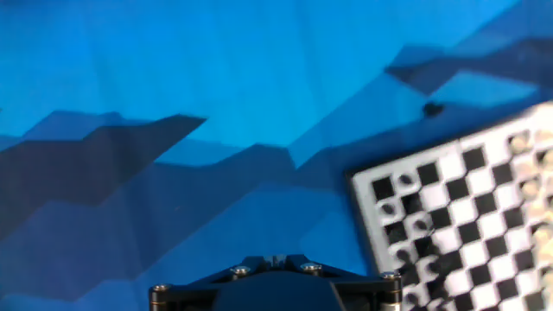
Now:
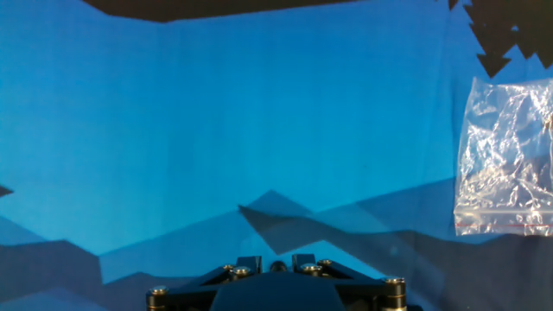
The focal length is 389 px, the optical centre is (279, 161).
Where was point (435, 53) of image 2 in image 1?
out of view
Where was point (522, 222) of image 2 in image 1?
out of view
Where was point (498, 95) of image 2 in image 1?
out of view
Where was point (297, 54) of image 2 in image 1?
out of view
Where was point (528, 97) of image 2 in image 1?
out of view
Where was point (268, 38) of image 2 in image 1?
out of view
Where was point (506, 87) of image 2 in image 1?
out of view
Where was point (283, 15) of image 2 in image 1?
out of view
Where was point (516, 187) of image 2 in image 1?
out of view
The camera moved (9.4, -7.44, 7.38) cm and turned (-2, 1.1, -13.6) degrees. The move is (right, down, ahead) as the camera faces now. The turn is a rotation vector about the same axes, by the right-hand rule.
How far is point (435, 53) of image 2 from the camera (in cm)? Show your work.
Match in image 1: out of view, so can't triangulate
Depth by eye ≈ 30.6 cm
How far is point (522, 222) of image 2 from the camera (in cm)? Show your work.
Match in image 1: out of view, so can't triangulate
Depth by eye ≈ 31.6 cm
